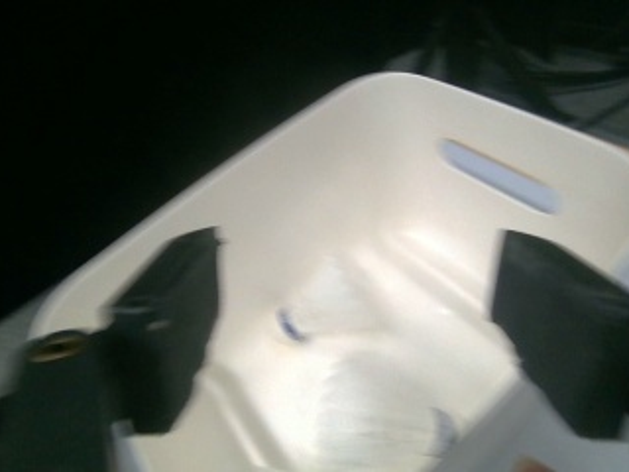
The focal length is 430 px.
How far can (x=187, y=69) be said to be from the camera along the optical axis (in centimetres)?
108.7

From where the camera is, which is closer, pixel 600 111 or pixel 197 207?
pixel 197 207

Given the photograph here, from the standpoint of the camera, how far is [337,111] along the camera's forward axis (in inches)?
10.76

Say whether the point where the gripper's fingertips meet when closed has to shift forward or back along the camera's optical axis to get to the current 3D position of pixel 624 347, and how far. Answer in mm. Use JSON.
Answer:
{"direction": "back", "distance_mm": 48}

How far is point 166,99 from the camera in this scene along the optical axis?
1.10 meters

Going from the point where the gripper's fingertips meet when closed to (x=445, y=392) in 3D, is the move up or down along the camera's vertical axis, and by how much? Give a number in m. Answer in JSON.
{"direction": "down", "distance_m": 0.096}

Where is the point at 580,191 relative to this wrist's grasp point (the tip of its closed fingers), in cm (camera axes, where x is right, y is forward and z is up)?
(12.5, 10.1, 2.9)

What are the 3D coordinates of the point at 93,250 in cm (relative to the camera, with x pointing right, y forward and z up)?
(-63.3, 121.8, -4.2)

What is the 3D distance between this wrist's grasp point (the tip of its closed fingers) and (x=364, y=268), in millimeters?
246

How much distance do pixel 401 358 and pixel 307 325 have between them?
0.08 metres

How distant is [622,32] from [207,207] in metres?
1.42

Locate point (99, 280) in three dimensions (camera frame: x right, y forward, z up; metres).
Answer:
(-0.118, 0.233, -0.024)

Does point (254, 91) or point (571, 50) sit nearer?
point (254, 91)

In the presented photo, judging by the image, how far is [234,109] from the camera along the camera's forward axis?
1.22m

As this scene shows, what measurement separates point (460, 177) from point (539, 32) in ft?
4.05

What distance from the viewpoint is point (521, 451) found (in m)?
0.25

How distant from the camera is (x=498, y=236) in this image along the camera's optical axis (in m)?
0.28

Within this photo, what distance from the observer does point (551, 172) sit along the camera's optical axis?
22.1 cm

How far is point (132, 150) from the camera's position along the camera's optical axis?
112.0cm

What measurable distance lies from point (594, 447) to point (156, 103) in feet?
3.67

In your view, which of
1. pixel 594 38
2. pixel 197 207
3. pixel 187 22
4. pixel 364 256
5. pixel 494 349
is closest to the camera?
pixel 197 207

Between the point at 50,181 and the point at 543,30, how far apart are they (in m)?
1.40

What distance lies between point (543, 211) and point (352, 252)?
0.15 metres

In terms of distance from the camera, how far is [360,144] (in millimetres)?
301

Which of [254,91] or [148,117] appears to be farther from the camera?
[254,91]

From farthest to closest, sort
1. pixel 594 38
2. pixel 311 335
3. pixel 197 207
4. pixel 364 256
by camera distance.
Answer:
pixel 594 38 > pixel 364 256 > pixel 311 335 > pixel 197 207

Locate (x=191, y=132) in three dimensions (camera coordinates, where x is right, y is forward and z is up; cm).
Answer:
(-34.2, 118.8, 28.8)
